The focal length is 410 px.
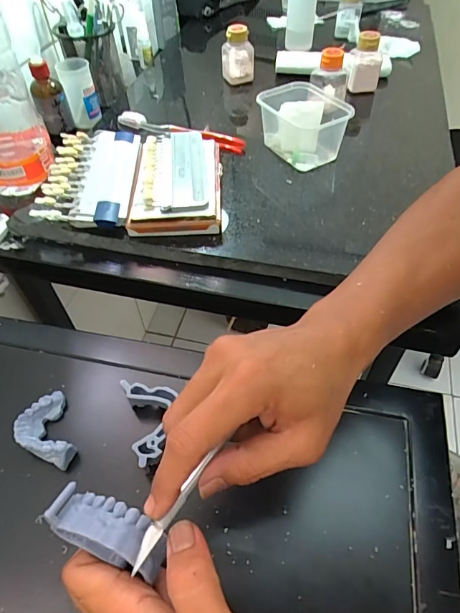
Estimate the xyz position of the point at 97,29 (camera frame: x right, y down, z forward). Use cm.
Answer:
(-18.7, -38.9, 57.7)

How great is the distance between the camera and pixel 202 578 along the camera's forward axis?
7.91 inches

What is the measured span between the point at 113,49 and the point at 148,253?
1.346 feet

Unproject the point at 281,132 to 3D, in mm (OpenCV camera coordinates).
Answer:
(63, -210, 496)

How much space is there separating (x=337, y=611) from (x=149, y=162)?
44.4 cm

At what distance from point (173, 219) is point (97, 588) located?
0.308 metres

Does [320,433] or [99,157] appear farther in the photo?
[99,157]

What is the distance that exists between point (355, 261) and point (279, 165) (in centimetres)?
17.7

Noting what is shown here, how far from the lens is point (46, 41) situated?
0.657 m

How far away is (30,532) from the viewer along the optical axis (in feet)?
1.043

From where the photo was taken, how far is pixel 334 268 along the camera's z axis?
39.0 centimetres

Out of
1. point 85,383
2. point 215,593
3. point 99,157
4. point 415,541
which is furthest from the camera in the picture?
point 99,157

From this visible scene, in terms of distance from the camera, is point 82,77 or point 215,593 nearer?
point 215,593

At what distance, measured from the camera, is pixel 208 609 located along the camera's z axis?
194 millimetres

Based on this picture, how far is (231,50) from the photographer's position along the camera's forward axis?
62.9cm

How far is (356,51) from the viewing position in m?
0.613

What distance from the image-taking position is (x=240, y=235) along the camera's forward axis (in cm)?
42.3

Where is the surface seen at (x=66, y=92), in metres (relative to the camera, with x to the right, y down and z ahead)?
(-0.230, -0.303, 0.580)

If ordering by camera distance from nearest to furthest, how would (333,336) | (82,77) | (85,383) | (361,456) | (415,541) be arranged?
(333,336)
(415,541)
(361,456)
(85,383)
(82,77)

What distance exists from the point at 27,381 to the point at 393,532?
0.348m

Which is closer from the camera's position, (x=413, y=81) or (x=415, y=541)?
(x=415, y=541)

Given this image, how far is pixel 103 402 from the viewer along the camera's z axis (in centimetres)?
38.9

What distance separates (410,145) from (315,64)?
0.252 metres
